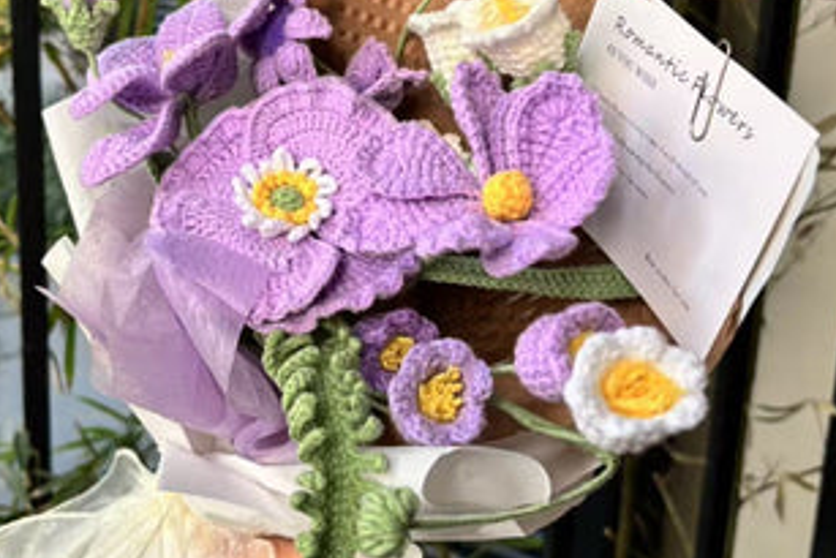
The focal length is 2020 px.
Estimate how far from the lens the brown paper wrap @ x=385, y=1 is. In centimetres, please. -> Approximately 66.8 cm.
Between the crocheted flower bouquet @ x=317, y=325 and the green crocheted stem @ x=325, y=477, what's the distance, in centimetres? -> Approximately 4.7 cm.
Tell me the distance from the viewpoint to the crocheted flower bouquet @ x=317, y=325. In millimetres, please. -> Approximately 614 mm.
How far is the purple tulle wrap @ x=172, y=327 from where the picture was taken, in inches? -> Approximately 24.8 in.
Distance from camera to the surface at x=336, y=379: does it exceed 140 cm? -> No.
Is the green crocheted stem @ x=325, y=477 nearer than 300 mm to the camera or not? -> No.
